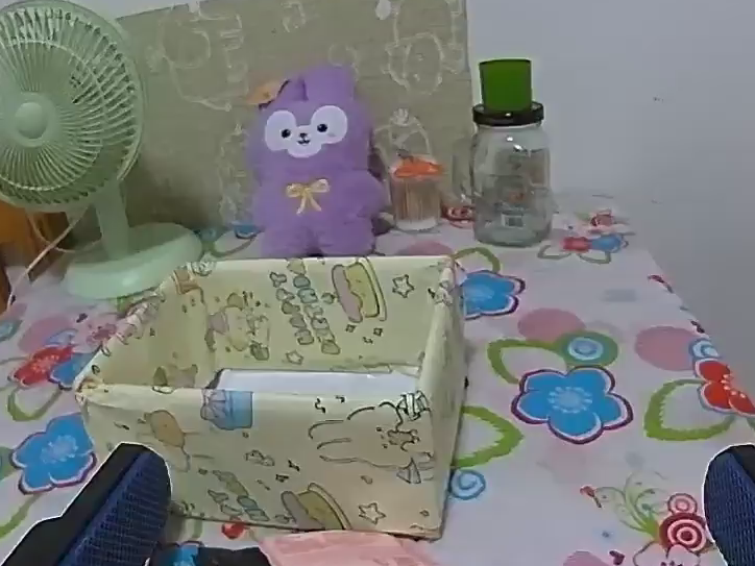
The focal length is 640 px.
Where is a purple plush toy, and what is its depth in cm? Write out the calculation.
Pixel: (317, 199)
Opposite edges: (250, 168), (371, 157)
Apparent size = √((371 - 250)² + (168 - 157)²) = 121 px
Actual size ≈ 13.1 cm
Depth = focal length · actual size / apparent size = 640 · 13.1 / 121 = 69.3 cm
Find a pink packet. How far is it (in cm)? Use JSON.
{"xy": [312, 562], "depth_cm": 26.2}
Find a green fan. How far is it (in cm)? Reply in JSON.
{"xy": [45, 81], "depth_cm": 49.1}
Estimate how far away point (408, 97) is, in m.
0.737
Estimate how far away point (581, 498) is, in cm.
33.9
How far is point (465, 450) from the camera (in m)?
0.387
